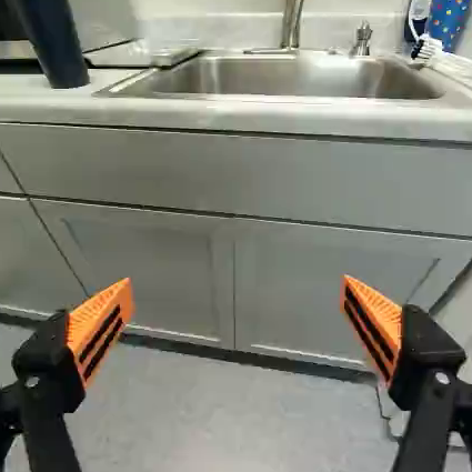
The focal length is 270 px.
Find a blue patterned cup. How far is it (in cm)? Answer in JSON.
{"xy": [444, 23], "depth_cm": 60.7}
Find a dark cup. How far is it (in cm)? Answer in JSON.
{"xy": [42, 7], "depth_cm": 40.4}
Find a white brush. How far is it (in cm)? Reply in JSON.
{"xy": [428, 51], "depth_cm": 54.8}
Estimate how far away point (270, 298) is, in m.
0.670
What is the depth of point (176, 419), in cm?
80.4
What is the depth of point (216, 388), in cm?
86.6
